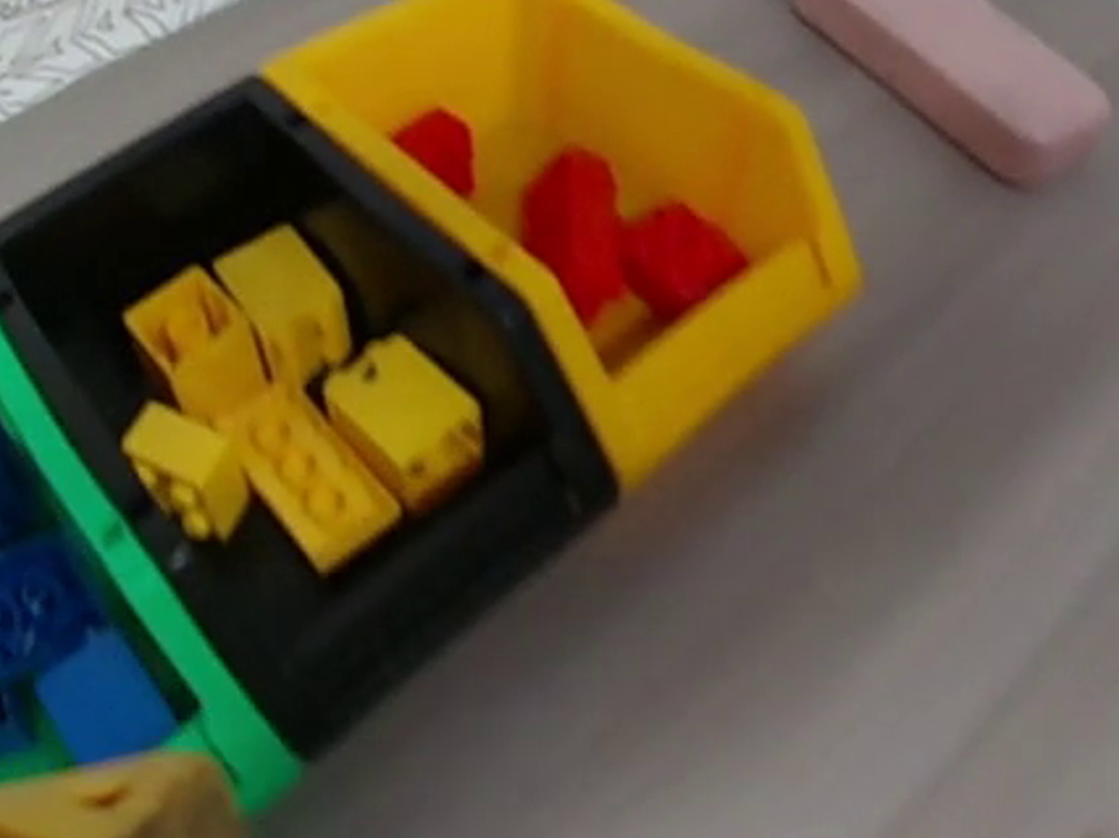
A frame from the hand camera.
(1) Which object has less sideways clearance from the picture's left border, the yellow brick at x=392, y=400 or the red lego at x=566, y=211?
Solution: the yellow brick
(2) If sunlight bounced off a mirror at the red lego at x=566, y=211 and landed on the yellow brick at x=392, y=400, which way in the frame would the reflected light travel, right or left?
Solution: left
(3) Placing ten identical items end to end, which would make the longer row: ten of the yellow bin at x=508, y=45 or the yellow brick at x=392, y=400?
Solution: the yellow bin
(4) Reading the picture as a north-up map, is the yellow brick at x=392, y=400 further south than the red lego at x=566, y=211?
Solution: yes
